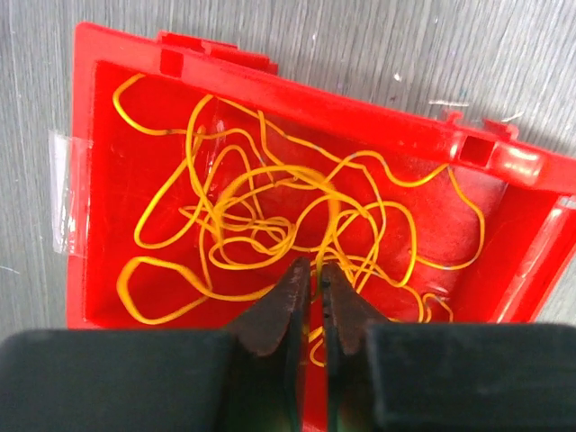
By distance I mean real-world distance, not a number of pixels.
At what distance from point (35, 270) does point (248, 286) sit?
0.581ft

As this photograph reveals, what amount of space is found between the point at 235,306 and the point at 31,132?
6.64 inches

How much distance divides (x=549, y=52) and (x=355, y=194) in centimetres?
9.8

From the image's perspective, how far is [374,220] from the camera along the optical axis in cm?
18.5

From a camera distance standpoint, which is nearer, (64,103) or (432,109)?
(432,109)

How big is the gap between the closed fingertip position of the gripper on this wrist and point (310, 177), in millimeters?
49

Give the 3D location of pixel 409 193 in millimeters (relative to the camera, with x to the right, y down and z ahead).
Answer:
(56, -11, 177)

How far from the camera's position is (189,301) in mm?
182

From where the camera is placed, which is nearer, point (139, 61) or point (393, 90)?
point (139, 61)

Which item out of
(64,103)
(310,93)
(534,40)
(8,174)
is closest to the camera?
(310,93)

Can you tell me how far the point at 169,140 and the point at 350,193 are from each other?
0.273 feet

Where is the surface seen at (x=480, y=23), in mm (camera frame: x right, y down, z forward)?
(77, -77, 150)

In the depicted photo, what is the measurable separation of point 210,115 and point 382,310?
4.93 inches

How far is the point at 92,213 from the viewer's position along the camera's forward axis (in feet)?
0.472

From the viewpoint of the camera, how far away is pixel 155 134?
149mm

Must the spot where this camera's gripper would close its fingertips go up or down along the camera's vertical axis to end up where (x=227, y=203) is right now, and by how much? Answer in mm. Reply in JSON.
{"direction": "up", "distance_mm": 25}

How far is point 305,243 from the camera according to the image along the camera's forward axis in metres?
0.195

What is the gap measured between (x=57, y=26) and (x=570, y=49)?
9.66 inches

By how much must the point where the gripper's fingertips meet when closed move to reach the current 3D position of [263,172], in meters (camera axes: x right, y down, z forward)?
(-0.021, -0.039, 0.036)

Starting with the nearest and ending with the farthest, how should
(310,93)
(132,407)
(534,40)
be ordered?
(132,407), (310,93), (534,40)

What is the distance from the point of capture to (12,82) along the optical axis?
23.7 cm

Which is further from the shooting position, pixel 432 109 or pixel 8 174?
pixel 8 174

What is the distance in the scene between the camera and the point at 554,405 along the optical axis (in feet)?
0.095

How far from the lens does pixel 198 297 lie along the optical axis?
0.607ft

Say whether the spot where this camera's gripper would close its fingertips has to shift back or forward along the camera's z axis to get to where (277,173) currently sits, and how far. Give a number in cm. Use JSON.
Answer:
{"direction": "forward", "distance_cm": 3.9}

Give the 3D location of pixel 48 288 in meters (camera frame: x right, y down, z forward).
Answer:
(-0.169, 0.051, 0.287)

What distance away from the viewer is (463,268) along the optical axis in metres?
0.179
